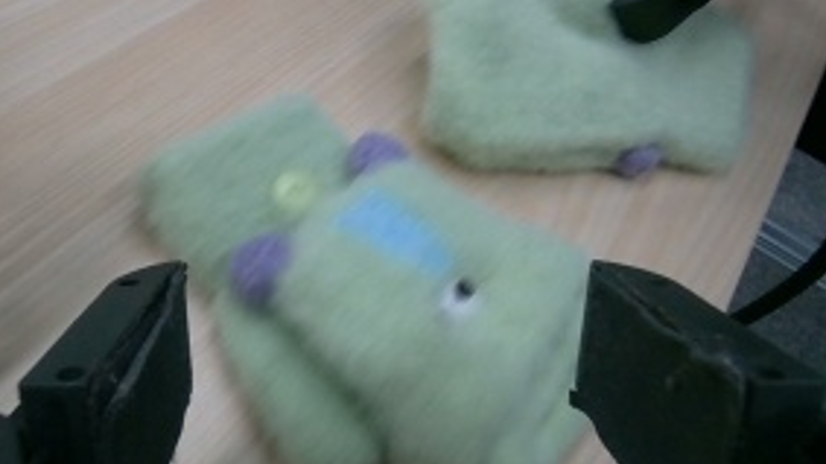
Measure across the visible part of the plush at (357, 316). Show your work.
Real size ≈ 11.6 cm
Opposite edges: (139, 185), (571, 445)
Apparent size = sqrt((571 - 139)^2 + (445 - 185)^2) = 504 px
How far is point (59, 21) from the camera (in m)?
0.195
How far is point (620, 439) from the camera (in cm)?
8.7
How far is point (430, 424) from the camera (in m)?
0.119
